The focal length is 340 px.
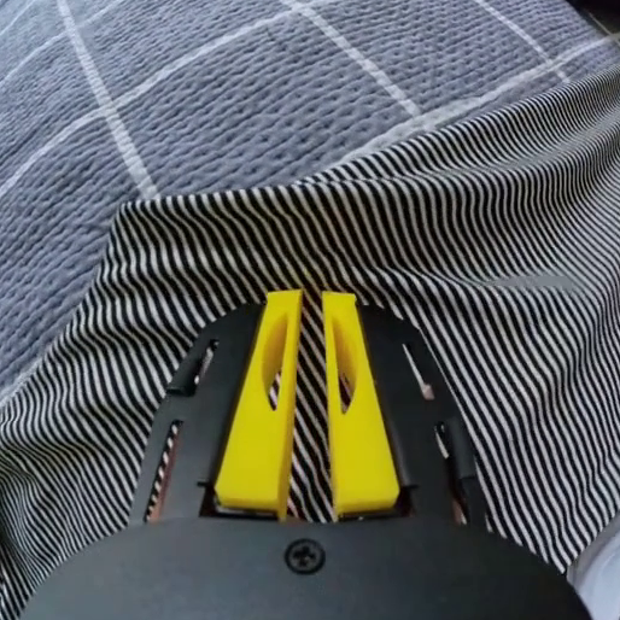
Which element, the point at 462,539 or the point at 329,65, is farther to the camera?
the point at 329,65

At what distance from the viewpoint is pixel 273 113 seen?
21.4cm

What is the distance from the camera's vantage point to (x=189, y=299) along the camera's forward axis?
179 mm

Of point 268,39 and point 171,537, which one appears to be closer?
point 171,537

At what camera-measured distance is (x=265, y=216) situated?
177 millimetres

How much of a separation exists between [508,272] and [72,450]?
0.928 ft

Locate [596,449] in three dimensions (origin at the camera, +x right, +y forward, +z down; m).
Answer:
(0.183, 0.161, 0.091)

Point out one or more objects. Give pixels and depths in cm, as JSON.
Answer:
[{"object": "grey checked bedspread", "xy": [209, 21], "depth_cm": 23.4}]

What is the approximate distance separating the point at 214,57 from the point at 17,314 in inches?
9.84

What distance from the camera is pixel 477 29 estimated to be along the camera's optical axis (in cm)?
23.6

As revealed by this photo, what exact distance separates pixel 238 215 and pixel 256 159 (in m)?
0.056

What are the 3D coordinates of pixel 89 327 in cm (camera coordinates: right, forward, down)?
(-12.7, 17.2, 1.1)

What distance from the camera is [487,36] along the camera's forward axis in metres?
0.234

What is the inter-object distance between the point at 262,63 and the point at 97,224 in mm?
174

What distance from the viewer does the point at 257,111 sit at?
0.215 m

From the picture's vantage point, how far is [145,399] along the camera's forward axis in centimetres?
16.4

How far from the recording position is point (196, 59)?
225 millimetres

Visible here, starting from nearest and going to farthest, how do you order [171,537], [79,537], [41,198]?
[171,537]
[79,537]
[41,198]
